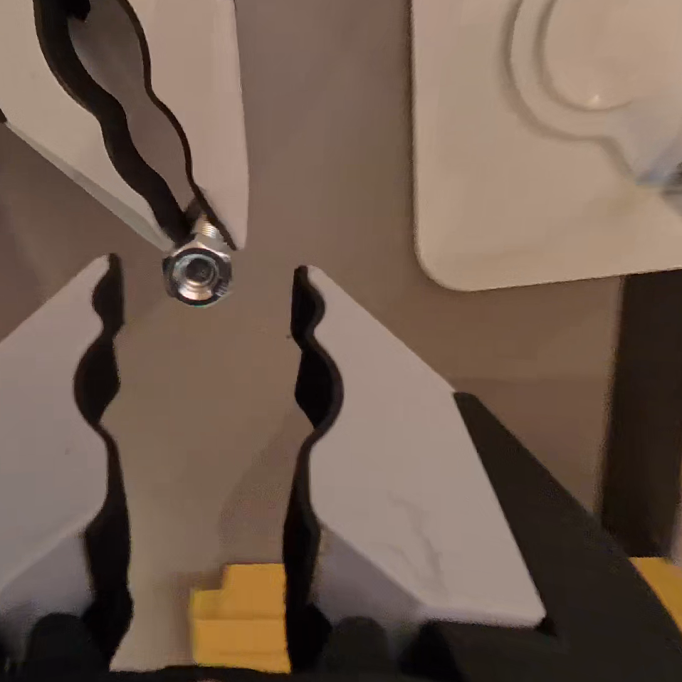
sensor-to-nut at (196, 273) distance: 14.0 cm
z offset the spot at pixel (258, 280) from the bolt at (208, 233): 16.0 cm
Euclidean distance the nut at (196, 273) to the bolt at (208, 233): 1.5 cm
lens-to-spot at pixel (589, 245) distance: 32.7 cm
the spot at pixel (203, 642) range from camera: 30.3 cm
the spot at pixel (456, 599) depth: 6.9 cm
the spot at pixel (146, 452) camera depth: 33.3 cm
